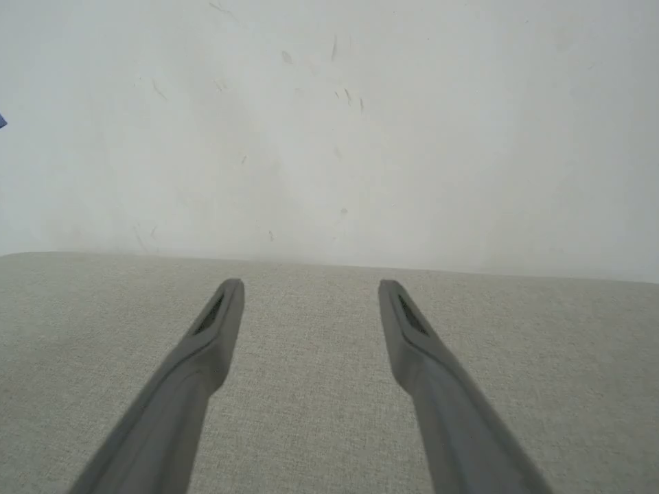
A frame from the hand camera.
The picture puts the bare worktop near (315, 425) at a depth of 21.4 cm.
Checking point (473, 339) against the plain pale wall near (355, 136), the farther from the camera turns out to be the plain pale wall near (355, 136).
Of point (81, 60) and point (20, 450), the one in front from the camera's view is point (20, 450).
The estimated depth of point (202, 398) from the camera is 7.3 cm.
